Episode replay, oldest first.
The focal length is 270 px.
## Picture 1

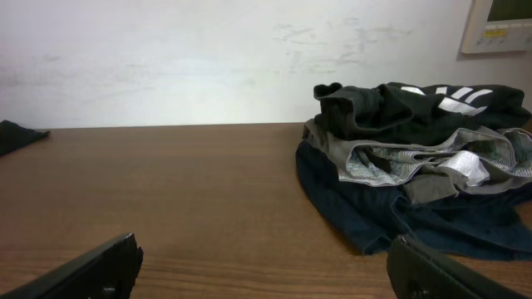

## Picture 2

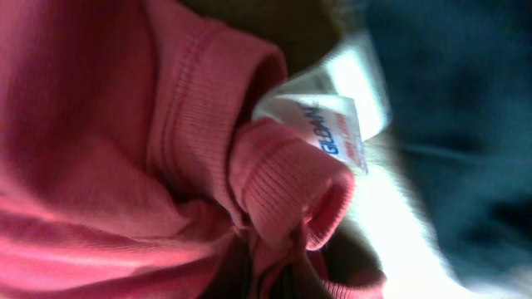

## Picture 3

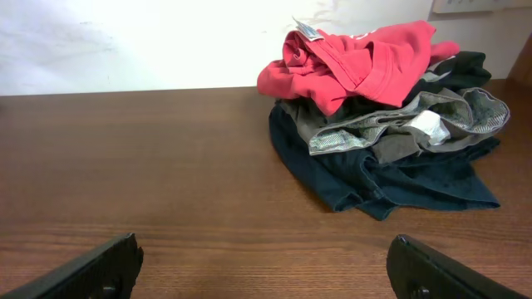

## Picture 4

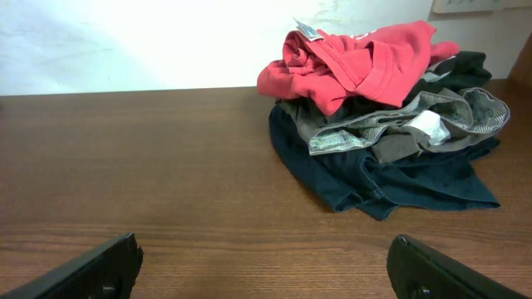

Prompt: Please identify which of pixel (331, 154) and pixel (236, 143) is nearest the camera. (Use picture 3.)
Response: pixel (331, 154)

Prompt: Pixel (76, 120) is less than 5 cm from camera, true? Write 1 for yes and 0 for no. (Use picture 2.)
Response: 0

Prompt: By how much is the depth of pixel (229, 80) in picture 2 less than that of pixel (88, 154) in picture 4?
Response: 33.9 cm

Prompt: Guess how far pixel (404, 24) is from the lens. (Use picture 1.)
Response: 51.3 cm

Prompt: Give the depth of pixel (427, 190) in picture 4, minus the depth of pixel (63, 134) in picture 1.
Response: -36.1 cm

